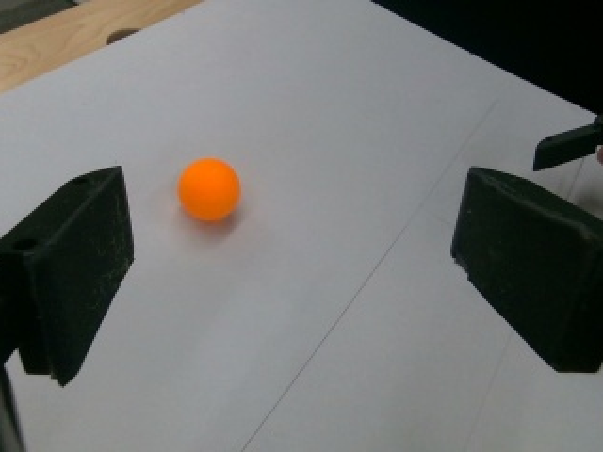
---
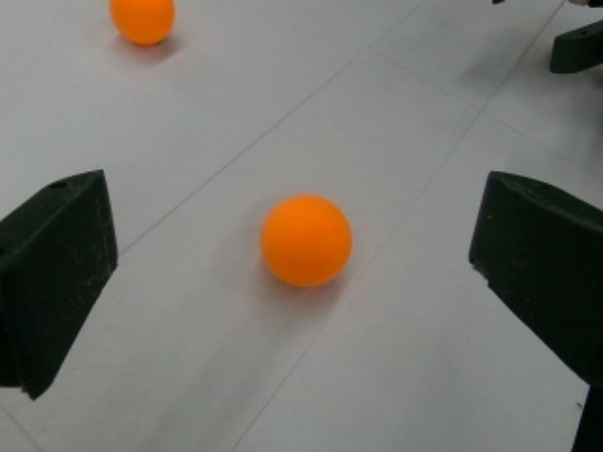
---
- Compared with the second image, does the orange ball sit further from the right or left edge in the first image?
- right
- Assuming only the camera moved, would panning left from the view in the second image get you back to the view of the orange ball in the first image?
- no
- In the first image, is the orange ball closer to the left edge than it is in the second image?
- yes
